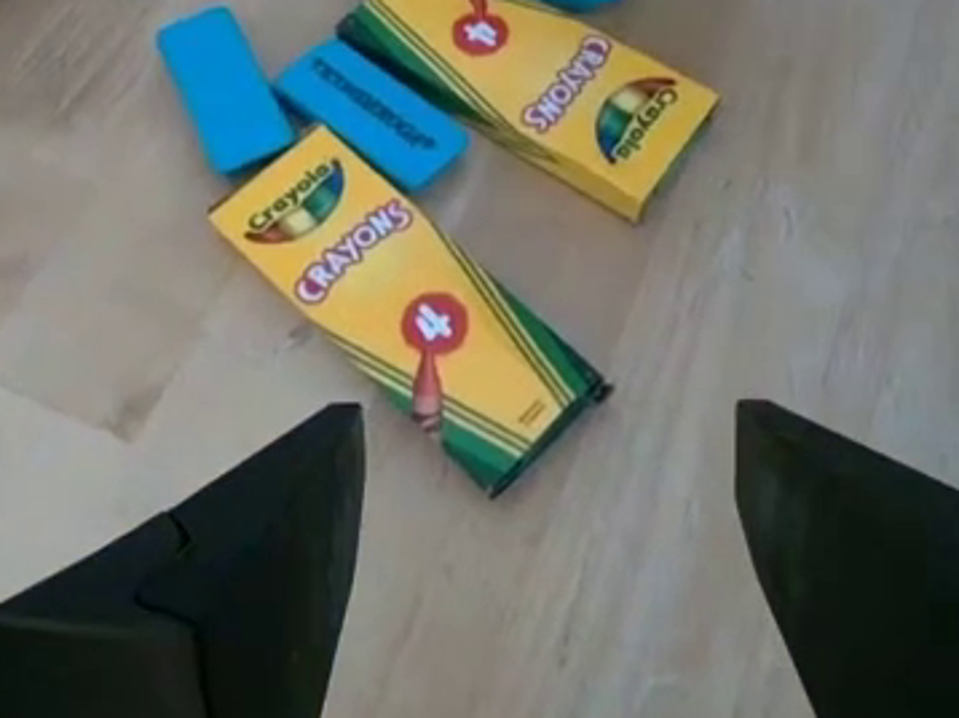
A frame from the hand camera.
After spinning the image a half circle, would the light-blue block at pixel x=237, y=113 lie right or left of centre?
right
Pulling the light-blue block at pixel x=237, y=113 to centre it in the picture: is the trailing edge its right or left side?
left
